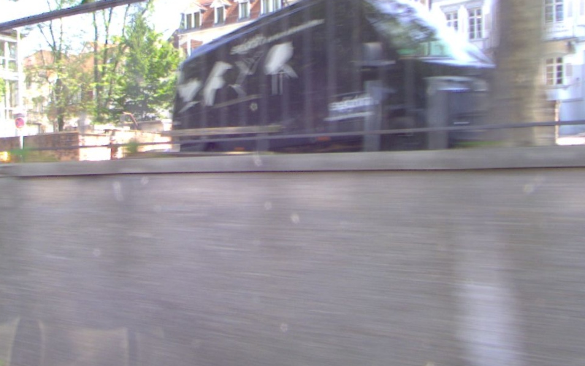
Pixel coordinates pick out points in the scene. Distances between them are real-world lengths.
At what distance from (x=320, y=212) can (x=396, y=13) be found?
0.98 m

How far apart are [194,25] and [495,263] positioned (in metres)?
2.03

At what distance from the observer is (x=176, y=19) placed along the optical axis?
3.55 m

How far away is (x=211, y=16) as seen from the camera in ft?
11.2

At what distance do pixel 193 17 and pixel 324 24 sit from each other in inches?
31.9

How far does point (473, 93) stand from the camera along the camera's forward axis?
266 inches

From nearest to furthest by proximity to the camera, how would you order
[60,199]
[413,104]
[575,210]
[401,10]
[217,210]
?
1. [575,210]
2. [401,10]
3. [217,210]
4. [60,199]
5. [413,104]

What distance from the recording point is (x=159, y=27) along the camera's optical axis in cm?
360

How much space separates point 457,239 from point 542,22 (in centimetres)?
405

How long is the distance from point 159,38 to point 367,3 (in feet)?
4.30

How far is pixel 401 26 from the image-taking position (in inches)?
119

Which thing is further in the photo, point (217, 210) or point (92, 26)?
point (92, 26)

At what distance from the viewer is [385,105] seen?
7.20 metres

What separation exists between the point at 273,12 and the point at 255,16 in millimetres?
116

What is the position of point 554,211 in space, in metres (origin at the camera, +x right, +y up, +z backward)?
(1.03, -0.11, -2.58)

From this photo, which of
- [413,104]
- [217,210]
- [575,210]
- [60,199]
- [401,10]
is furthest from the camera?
[413,104]

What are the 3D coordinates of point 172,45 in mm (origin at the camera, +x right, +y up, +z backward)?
(-702, 773, -3440)

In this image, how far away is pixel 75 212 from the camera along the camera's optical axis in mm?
3679

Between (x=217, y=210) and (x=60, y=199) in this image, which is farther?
(x=60, y=199)

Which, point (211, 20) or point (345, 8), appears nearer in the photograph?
point (345, 8)

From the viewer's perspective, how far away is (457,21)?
290 cm

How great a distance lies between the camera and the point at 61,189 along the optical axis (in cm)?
374

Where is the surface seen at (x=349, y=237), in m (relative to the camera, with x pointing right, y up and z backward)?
(0.26, -0.25, -2.92)
